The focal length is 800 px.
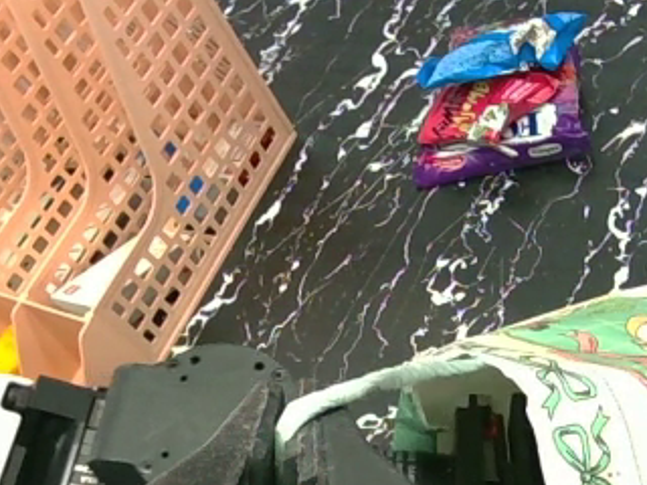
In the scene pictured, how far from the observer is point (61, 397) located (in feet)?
1.032

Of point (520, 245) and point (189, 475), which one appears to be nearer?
point (189, 475)

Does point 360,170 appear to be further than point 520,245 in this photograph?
Yes

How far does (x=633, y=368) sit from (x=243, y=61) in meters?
0.499

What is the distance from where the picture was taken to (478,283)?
0.561 meters

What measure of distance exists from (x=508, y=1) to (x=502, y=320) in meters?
0.333

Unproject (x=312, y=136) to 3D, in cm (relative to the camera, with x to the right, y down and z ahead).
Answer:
(-1.0, -9.5, 72.7)

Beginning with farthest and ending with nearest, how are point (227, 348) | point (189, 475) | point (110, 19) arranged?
1. point (110, 19)
2. point (227, 348)
3. point (189, 475)

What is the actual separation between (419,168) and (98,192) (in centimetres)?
27.4

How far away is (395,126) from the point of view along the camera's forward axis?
0.692m

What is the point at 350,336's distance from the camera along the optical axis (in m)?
0.579

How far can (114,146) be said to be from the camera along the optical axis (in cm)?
67.7

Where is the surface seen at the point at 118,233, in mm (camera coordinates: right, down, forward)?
(-174, -7, 680)

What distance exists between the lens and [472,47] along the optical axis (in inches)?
23.45

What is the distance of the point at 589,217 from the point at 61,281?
16.10 inches

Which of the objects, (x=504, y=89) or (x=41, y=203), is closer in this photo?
(x=504, y=89)

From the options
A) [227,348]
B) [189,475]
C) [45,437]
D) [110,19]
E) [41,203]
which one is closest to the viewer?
[189,475]

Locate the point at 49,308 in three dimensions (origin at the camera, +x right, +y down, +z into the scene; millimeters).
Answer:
(-206, 50, 596)

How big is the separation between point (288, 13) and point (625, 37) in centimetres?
36.2

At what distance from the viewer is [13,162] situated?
2.608 feet

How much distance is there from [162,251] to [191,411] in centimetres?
39.2

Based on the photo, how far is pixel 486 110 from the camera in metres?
0.593

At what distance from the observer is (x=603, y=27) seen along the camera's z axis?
66.0 centimetres
